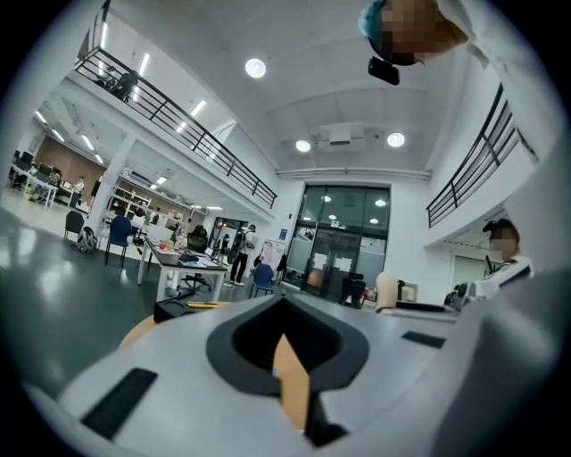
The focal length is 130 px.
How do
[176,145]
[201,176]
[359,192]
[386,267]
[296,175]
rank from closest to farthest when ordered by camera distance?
1. [176,145]
2. [201,176]
3. [386,267]
4. [359,192]
5. [296,175]

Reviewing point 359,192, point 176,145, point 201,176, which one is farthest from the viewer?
point 359,192

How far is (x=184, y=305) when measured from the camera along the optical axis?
0.405m

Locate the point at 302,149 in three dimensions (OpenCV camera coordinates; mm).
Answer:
(575, -2735, 4263)

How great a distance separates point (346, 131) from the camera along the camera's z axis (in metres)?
3.227

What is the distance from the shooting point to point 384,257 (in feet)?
11.717

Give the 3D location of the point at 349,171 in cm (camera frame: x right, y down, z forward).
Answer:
(230.2, -203.8, 438.5)

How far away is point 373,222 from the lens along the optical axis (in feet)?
13.312

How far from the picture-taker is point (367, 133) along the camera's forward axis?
3447mm

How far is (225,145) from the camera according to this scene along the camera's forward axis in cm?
343.1

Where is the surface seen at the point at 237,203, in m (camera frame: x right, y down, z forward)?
(-1.537, -0.814, 4.170)

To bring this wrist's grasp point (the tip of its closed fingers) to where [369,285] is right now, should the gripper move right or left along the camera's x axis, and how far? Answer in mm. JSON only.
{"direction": "right", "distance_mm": 2584}

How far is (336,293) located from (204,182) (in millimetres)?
4981

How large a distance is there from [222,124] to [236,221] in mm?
3976

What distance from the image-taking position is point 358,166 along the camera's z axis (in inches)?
176.18

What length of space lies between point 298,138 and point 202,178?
367.3 cm

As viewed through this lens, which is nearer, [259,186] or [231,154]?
[231,154]

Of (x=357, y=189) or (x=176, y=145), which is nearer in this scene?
(x=176, y=145)

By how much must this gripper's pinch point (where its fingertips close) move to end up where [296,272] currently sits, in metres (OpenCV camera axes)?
(0.393, 1.539, 4.553)

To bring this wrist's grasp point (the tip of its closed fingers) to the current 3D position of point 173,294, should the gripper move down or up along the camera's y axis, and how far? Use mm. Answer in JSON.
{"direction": "down", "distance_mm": 768}

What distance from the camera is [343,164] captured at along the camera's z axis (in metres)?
4.685

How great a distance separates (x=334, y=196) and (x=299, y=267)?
9.707 ft

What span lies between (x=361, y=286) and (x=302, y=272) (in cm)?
247.5

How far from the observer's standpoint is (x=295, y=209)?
17.141ft

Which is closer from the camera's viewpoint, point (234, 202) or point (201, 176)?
point (201, 176)

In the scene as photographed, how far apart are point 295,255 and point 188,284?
11.600ft

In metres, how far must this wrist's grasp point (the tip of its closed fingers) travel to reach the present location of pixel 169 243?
1.955
